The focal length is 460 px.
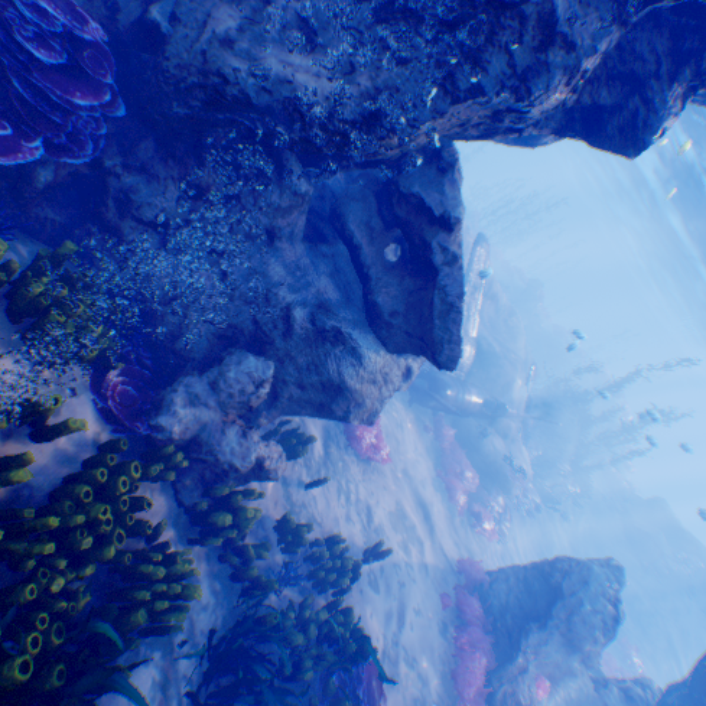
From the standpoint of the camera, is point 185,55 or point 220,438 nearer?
point 185,55

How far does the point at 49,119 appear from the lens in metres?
4.82

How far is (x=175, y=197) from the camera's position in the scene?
20.0 ft

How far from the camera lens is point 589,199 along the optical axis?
2570 inches

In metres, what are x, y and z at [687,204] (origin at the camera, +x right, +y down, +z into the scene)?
(18.47, -8.31, 25.62)

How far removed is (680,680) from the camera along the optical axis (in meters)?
11.8

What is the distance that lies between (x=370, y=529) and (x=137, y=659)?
239 inches

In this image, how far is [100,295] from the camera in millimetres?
6048

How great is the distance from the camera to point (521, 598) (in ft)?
40.8

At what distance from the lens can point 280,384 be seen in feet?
23.9

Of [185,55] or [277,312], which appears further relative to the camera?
[277,312]

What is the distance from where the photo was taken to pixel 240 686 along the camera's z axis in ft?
20.2

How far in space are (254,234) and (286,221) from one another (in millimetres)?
515

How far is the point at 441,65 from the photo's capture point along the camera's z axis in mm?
4904

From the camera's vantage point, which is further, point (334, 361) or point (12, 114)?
point (334, 361)

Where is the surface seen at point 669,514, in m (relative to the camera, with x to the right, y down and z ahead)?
(20.25, 10.24, 31.36)

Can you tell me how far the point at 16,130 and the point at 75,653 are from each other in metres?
5.19

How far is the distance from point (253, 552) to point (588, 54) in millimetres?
8017

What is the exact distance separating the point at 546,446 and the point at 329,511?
793 inches

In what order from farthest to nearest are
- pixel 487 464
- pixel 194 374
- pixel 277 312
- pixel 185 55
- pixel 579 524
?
pixel 579 524
pixel 487 464
pixel 277 312
pixel 194 374
pixel 185 55

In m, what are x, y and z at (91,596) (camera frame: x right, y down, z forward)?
(-2.51, 2.32, 4.54)

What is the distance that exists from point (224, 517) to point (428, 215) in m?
5.02

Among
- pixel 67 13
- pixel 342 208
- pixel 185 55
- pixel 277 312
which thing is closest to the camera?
pixel 67 13
